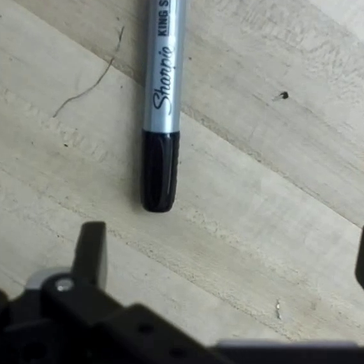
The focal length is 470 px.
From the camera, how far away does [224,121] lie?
291 mm

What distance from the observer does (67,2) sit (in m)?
0.267

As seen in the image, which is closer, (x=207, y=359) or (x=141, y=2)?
(x=207, y=359)

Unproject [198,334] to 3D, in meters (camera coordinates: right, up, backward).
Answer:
(0.011, -0.106, -0.326)

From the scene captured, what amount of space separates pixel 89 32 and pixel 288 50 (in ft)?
0.387

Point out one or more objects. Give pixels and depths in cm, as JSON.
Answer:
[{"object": "Sharpie King Size marker", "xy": [164, 88], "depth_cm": 26.3}]

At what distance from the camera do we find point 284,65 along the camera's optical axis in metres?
0.287

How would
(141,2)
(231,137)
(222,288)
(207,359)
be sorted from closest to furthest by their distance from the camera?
(207,359) → (141,2) → (231,137) → (222,288)

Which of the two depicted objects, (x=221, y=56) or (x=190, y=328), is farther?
(x=190, y=328)

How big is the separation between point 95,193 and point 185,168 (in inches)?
2.34

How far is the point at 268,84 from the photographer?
0.288m

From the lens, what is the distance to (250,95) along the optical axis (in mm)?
289

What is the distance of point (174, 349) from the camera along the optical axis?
86 mm

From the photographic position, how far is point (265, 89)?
0.948ft

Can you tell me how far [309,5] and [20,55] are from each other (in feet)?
0.560

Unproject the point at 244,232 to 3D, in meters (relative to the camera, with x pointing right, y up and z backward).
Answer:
(0.041, -0.033, -0.310)

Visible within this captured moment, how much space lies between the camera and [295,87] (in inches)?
11.43

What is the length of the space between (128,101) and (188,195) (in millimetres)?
71
